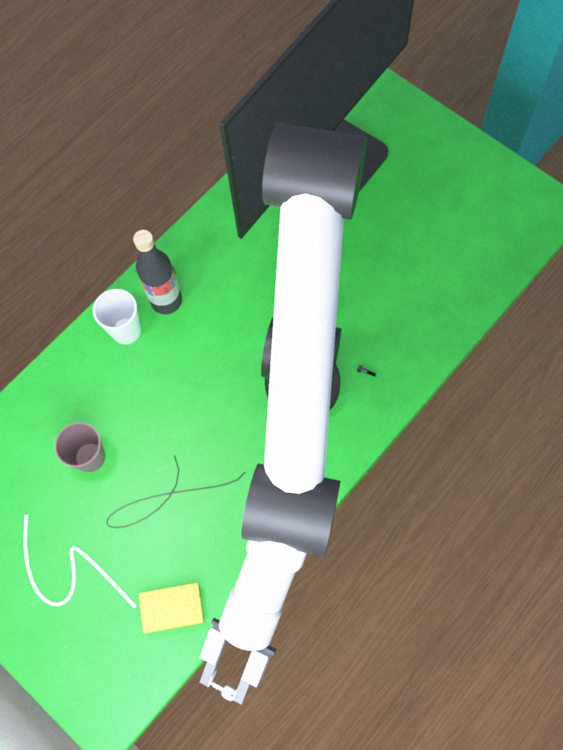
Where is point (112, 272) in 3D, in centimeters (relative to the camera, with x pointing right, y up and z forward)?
(-48.0, 29.2, 239.1)

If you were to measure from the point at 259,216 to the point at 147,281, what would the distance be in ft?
0.765

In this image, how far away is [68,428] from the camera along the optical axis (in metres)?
1.399

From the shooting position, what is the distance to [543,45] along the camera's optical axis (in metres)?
1.829

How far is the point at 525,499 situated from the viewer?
83.82 inches

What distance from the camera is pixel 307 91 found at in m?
1.354

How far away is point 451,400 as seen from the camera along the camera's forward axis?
7.303 feet

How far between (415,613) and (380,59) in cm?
126.8

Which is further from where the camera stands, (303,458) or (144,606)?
(144,606)

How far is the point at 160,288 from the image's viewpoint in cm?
145.2

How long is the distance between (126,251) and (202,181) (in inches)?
12.29

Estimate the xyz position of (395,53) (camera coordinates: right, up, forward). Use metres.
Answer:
(0.215, 0.608, 1.592)

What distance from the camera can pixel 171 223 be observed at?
243.8 centimetres

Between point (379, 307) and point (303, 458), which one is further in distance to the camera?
point (379, 307)

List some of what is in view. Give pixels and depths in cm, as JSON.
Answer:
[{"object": "sponge", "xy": [171, 608], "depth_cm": 134.8}, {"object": "key", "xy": [225, 691], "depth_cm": 117.2}]

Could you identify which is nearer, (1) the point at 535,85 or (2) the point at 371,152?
(2) the point at 371,152

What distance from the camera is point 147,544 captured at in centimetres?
141.0

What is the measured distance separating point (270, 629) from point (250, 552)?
114 mm
